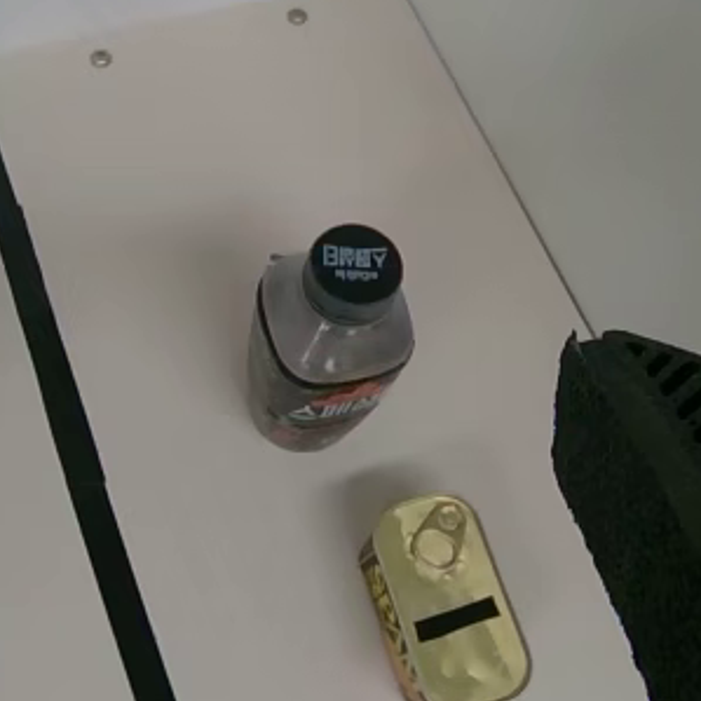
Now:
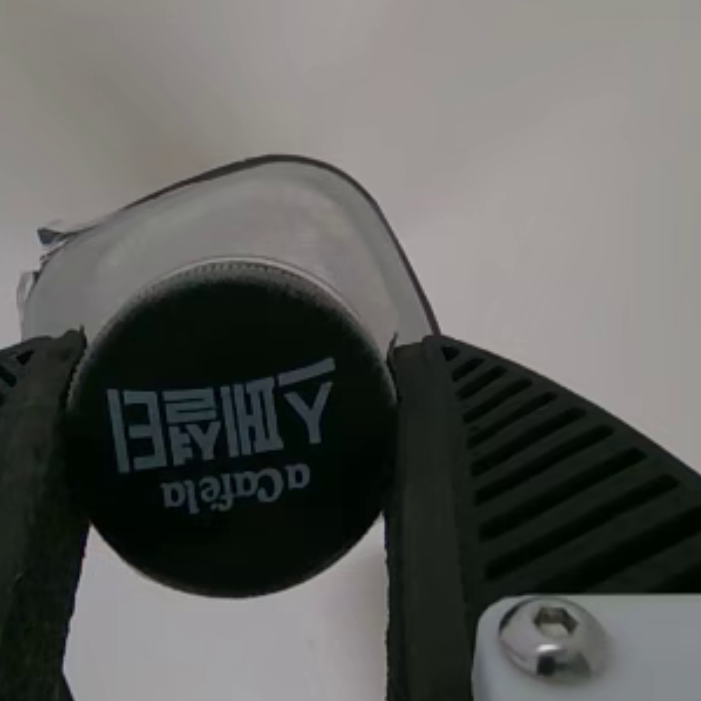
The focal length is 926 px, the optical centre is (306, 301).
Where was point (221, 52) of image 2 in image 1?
[239, 198]
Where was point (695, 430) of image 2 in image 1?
[527, 410]
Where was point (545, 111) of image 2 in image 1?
[423, 235]
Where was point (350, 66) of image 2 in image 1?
[312, 208]
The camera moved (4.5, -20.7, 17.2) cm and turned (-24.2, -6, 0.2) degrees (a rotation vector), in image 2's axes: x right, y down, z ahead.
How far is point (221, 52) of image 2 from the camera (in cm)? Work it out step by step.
In image 1: (239, 198)
Lens distortion: small
With the camera's turn undone = (239, 198) rotated by (24.2, 6, -0.2) degrees = (334, -245)
Shift in y = -245 - 52 = -297 px
Pixels from centre = -245 - 301 = -546 px
Depth = (focal length * move down - pixels from centre * move ahead) / shift = (926 * (-20.7) - (-546) * 17.2) / (-297) = (-19168.2 - (-9391.2)) / (-297) = -9777 / (-297) = 32.9 cm
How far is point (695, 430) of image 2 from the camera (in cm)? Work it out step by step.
In image 1: (527, 410)
Lens distortion: small
With the camera's turn undone = (527, 410) rotated by (24.2, 6, -0.2) degrees = (645, 5)
Shift in y = 5 - 430 = -425 px
Pixels from centre = 5 - 301 = -296 px
Depth = (focal length * move down - pixels from centre * move ahead) / shift = (926 * (-20.7) - (-296) * 17.2) / (-425) = (-19168.2 - (-5091.2)) / (-425) = -14077 / (-425) = 33.1 cm
